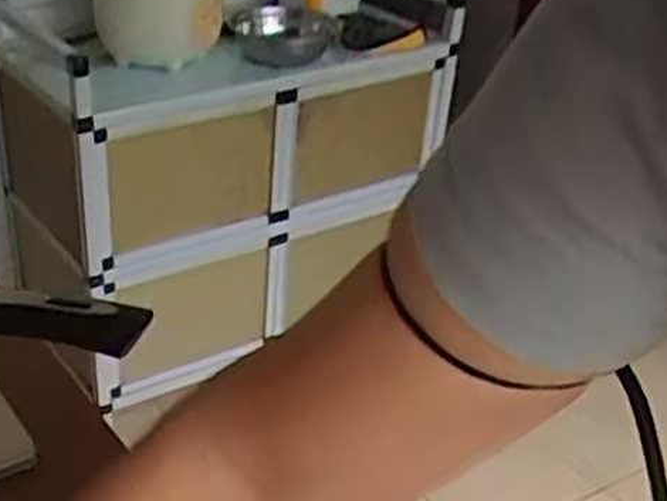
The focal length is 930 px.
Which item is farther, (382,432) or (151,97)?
(151,97)

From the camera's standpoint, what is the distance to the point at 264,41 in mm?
1653

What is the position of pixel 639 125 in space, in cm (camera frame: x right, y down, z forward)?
(6.3, -2.6, 20.8)

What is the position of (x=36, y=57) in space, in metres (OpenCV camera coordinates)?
(-0.513, -0.335, 1.587)

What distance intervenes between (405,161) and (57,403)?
134.5cm

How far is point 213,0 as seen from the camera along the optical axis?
1.573 metres

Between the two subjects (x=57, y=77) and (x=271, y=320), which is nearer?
(x=57, y=77)

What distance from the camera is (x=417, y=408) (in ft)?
0.979

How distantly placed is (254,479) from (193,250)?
1376 millimetres

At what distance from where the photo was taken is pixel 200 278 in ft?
5.651

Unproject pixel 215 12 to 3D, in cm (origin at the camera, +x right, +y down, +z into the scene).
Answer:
(-19.8, -39.4, 156.5)

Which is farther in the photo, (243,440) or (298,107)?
(298,107)

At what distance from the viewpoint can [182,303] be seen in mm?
1718

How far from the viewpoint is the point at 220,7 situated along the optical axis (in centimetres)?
161.4

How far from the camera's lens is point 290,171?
1.730 metres

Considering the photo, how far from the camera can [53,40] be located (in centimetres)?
164.8

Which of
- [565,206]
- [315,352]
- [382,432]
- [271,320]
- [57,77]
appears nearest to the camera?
[565,206]

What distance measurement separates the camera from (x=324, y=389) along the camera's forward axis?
335 millimetres

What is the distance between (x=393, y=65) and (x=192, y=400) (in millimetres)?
1460

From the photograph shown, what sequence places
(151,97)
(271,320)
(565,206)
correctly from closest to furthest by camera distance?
(565,206) < (151,97) < (271,320)

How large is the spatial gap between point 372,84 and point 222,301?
48.7 cm

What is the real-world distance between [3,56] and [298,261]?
690 mm

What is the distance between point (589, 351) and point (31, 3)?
1.460 m
